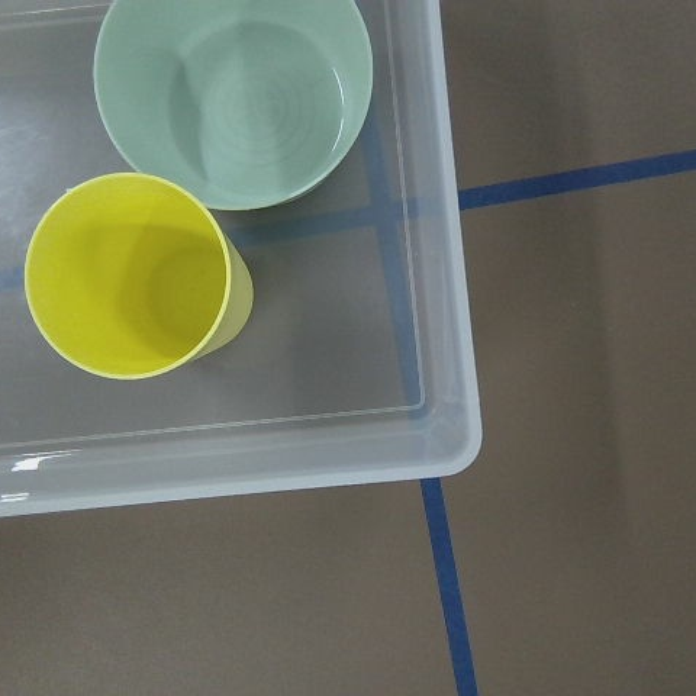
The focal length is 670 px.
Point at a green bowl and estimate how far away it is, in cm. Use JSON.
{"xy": [235, 100], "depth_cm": 33.1}
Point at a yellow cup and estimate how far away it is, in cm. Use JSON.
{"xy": [138, 286], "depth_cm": 31.8}
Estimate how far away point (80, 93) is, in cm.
33.0
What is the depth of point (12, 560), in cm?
32.9
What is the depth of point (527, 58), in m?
0.333
